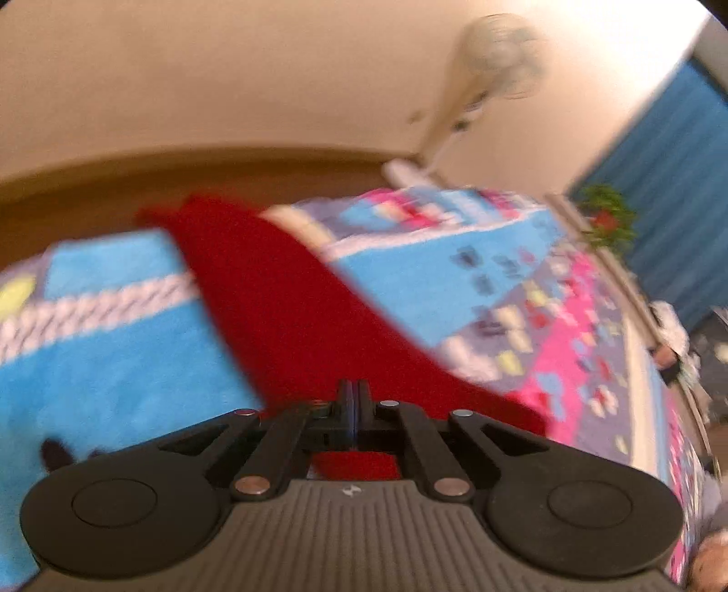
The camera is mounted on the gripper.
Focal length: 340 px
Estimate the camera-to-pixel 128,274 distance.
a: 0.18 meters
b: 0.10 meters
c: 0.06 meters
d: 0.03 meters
a
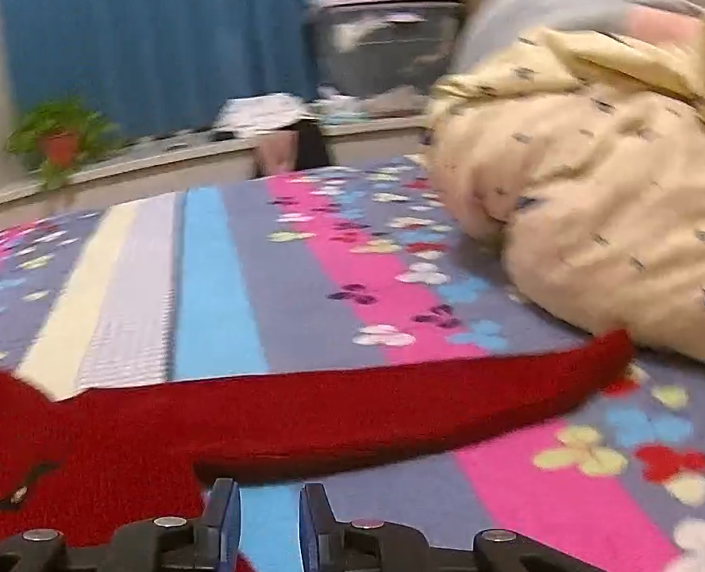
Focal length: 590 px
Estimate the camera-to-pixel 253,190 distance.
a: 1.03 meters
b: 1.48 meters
b
